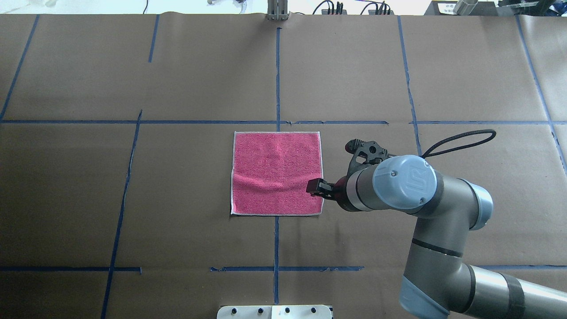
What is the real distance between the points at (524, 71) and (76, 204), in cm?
136.1
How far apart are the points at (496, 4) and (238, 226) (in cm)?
119.4
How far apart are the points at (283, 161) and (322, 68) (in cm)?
33.6
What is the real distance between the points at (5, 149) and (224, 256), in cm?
68.6
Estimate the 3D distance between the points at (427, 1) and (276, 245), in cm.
108.3
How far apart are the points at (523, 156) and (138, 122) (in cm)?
109.3
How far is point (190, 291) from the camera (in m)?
0.735
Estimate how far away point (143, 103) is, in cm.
91.6
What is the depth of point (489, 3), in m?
1.116
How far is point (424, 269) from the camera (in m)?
0.466
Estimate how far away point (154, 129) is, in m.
0.885
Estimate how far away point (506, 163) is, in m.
0.855
